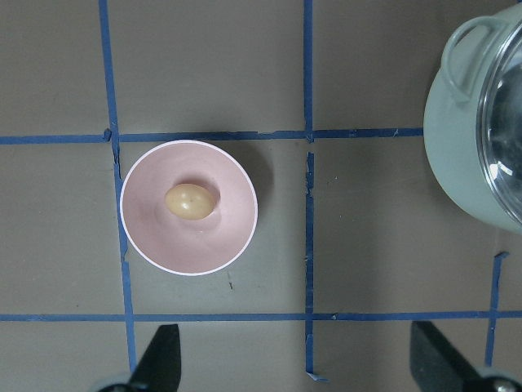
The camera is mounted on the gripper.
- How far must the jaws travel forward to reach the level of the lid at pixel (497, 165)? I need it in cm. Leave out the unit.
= 17.9
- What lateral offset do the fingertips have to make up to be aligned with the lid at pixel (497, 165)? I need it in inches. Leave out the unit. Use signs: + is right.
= 7.7
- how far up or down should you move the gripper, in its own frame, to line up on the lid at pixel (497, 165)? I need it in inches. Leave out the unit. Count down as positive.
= -2.6
